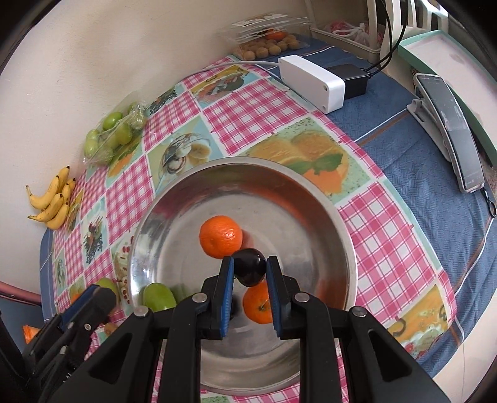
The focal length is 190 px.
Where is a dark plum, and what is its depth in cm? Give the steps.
Pixel: (249, 267)
Endpoints: (244, 248), (255, 286)
Size in pixels = √((255 − 244)² + (286 − 248)²) = 40 px
Physical size ≈ 2.7 cm
Distance = focal length × physical size ÷ size in pixels = 190 × 2.7 ÷ 40 = 12.8 cm
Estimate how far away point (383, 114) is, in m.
0.181
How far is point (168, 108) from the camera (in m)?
0.328
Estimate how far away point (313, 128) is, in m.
0.205
